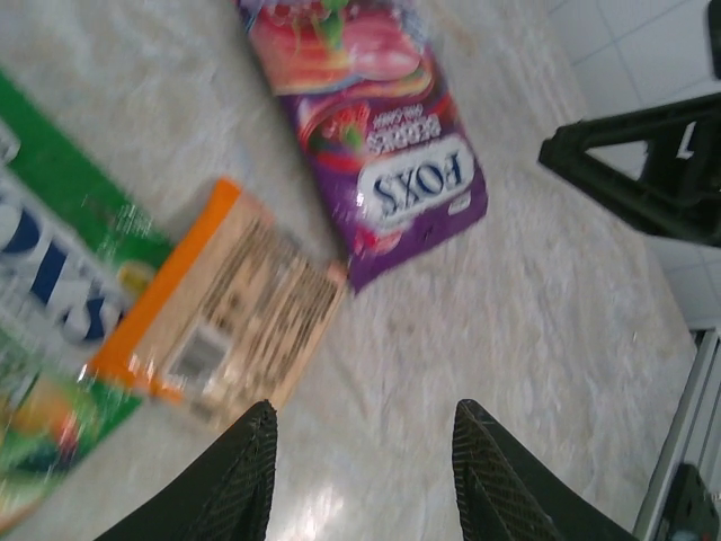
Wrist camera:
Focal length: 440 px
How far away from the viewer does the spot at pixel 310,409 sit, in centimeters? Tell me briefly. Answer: 20.3 centimeters.
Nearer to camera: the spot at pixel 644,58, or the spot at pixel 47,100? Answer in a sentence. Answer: I'd say the spot at pixel 47,100.
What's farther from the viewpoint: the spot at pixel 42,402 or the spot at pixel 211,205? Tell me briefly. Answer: The spot at pixel 211,205, I'd say.
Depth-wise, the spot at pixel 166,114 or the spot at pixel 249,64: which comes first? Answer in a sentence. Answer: The spot at pixel 166,114 is closest.
